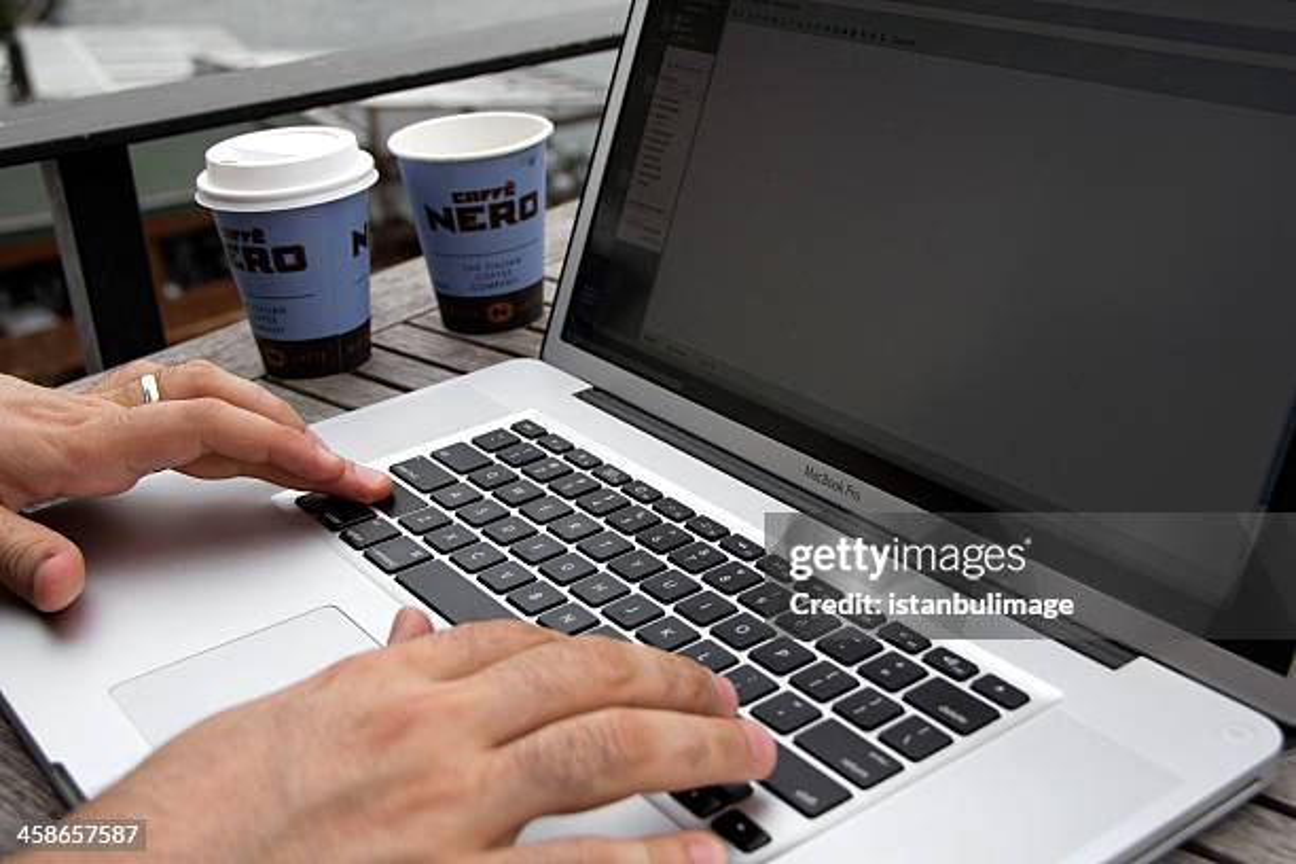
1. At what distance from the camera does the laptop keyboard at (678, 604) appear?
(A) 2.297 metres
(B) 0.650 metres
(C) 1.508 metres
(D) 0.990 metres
B
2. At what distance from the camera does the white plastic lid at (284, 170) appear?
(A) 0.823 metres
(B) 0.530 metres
A
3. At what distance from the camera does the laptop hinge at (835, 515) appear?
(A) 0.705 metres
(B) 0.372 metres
A
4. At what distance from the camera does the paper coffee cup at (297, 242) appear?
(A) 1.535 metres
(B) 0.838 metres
B
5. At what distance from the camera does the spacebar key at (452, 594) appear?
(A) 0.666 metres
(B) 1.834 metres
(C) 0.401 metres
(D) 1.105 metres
A
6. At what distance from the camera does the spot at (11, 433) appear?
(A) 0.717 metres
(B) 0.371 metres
A
